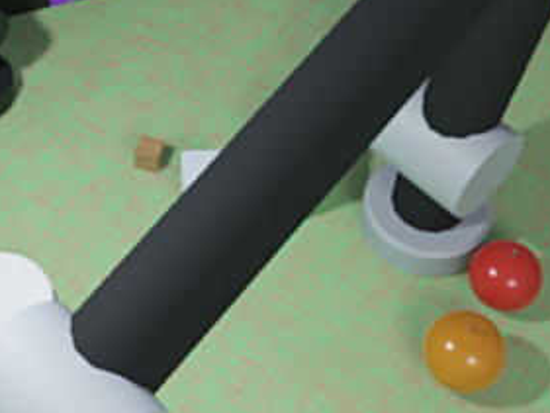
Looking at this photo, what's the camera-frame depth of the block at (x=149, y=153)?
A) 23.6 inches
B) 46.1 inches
B)
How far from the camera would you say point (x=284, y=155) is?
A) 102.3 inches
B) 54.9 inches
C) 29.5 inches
C)
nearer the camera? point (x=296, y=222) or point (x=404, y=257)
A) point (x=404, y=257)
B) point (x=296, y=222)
B)
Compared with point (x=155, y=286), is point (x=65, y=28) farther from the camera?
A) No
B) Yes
B)
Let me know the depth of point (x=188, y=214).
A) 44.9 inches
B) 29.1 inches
B)
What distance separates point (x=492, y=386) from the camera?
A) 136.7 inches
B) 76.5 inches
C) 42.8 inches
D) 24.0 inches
C)
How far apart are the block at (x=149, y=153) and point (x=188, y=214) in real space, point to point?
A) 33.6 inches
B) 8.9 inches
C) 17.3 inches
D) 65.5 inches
C)
